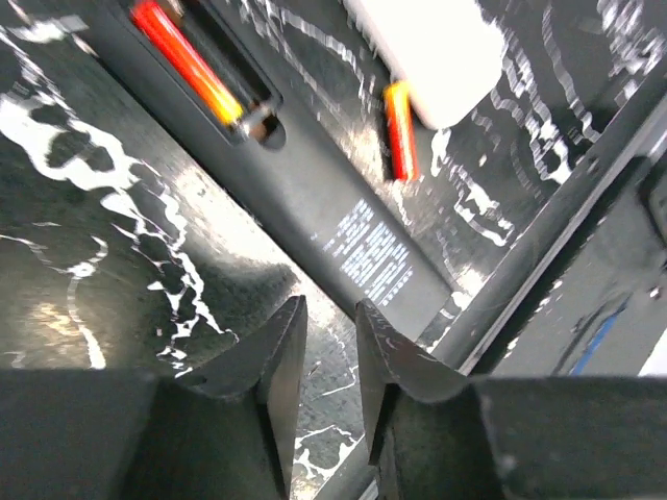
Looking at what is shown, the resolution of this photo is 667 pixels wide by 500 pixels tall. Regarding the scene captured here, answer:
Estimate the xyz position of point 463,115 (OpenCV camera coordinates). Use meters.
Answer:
(0.061, -0.066, 0.193)

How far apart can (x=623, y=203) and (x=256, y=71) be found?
0.864 ft

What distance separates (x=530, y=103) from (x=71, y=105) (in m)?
0.23

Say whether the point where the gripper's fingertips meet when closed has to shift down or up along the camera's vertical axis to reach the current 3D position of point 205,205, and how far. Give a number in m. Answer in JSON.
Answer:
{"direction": "up", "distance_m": 0.039}

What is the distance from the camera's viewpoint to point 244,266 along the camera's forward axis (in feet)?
0.56

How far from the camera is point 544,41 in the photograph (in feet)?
0.76

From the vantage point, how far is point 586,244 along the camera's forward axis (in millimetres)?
265

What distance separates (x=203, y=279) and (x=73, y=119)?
74mm

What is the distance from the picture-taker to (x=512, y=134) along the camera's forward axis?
0.23 m

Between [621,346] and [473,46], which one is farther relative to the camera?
[621,346]

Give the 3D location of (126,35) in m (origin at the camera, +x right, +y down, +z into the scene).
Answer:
(-0.069, -0.072, 0.133)

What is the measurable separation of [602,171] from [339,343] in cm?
23.2

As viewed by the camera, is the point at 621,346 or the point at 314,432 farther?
the point at 621,346

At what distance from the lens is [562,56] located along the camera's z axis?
0.24 meters

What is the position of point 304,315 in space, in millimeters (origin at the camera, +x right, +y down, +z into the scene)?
(-12, 24, 162)

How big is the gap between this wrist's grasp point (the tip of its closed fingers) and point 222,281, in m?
0.05

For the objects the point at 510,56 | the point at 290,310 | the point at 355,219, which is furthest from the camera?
the point at 510,56

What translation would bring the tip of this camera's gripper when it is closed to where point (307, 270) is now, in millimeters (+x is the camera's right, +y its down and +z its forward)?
(-10, -12, 26)

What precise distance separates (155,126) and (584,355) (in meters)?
0.29

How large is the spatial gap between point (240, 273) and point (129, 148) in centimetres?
6.3

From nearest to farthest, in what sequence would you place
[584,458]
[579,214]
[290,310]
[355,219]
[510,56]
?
1. [584,458]
2. [290,310]
3. [355,219]
4. [510,56]
5. [579,214]

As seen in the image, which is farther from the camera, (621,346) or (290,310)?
(621,346)

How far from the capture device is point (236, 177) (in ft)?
0.51

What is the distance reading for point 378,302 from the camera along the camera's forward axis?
18.3 cm

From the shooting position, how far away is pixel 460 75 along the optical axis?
18.7 centimetres

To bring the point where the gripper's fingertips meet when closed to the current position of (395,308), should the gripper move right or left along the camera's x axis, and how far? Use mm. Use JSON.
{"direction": "right", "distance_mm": 30}

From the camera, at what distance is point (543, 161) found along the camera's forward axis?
24.1cm
